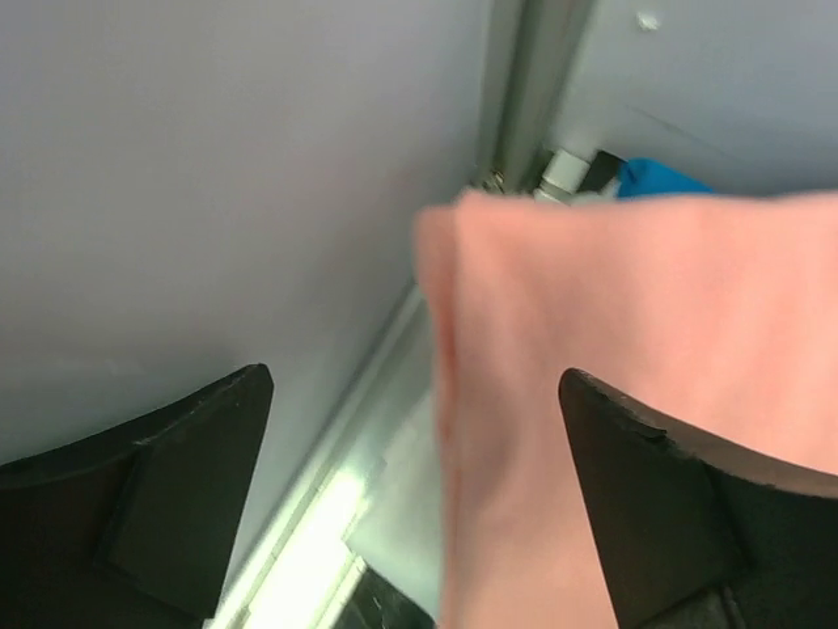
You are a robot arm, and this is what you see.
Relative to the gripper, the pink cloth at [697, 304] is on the right.
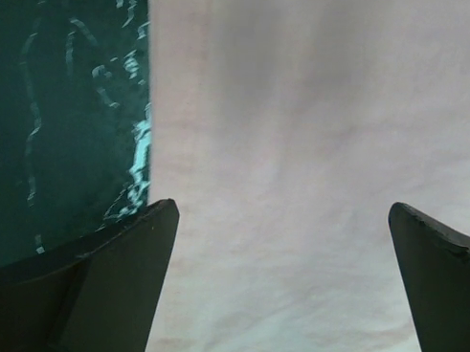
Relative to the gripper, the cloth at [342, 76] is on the right.
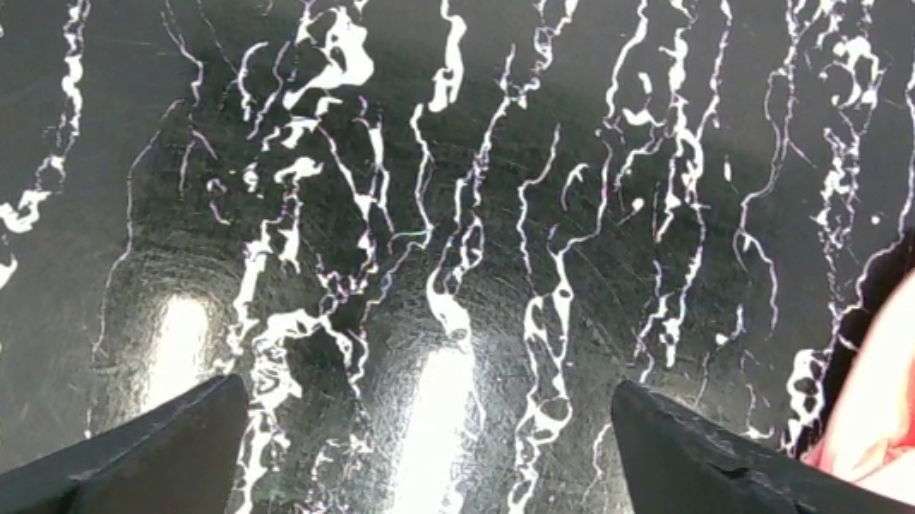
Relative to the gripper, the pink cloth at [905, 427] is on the right.
